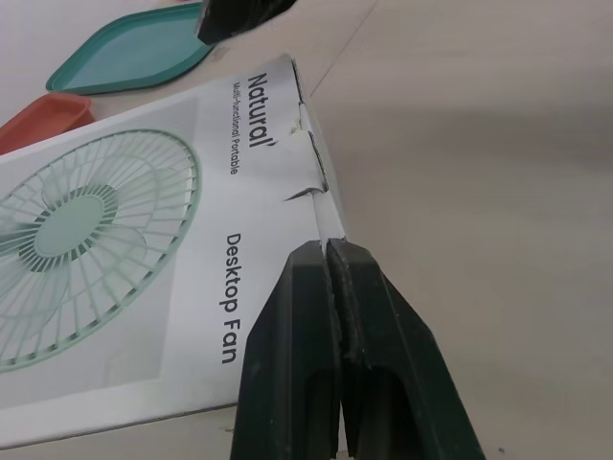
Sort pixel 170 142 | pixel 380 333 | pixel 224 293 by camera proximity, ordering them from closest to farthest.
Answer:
pixel 380 333 < pixel 224 293 < pixel 170 142

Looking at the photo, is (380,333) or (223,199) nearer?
(380,333)

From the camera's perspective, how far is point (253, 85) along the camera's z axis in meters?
0.16

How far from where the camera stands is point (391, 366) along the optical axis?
5.9 cm

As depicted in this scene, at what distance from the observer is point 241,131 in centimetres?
14.7

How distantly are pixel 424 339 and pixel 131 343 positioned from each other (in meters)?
0.08

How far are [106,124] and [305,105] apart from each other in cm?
9.5

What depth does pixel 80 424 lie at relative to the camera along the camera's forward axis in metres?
0.10

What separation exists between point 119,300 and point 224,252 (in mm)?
35

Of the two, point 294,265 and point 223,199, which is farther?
point 223,199

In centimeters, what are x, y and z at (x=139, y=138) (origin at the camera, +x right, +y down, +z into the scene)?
(-7.3, -3.9, 16.0)

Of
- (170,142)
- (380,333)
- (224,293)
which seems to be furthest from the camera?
(170,142)

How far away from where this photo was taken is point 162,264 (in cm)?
12.0

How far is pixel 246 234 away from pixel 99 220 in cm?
6.4

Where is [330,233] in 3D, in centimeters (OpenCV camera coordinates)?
(0.5, 0.1, 10.6)

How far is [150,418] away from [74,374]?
1.17 inches

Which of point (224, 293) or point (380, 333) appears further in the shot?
point (224, 293)

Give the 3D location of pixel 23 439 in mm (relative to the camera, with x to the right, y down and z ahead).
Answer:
(-74, 53, 96)

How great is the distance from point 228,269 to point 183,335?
22 millimetres

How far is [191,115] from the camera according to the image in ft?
0.53

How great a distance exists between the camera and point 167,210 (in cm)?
13.5

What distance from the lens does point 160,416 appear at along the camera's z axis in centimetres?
9.4

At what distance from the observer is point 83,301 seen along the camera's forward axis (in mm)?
118
